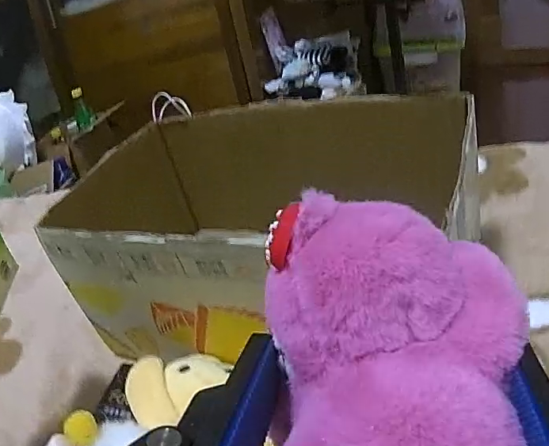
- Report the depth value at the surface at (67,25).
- 150.4 centimeters
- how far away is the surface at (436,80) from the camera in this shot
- 148.5 centimeters
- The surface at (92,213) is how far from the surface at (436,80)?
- 140.6 centimeters
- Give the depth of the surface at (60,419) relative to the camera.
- 29.2 centimeters
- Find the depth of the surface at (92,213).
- 32.2 centimeters
